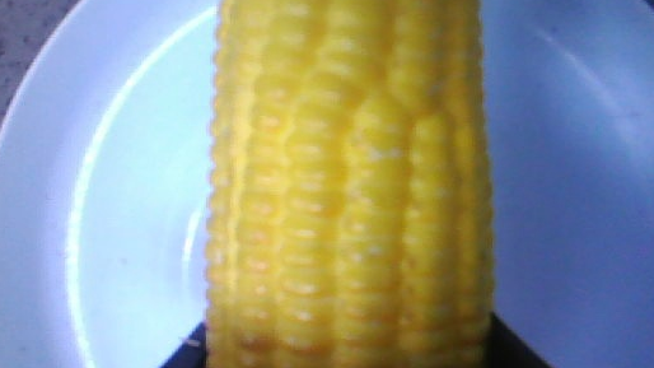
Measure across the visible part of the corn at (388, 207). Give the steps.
Real size ~ 4.5 cm
Opposite edges: (210, 207), (490, 207)
Size in pixels = 490 - 210 = 280 px
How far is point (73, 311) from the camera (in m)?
0.174
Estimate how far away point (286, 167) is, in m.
0.090
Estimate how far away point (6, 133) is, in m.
0.158
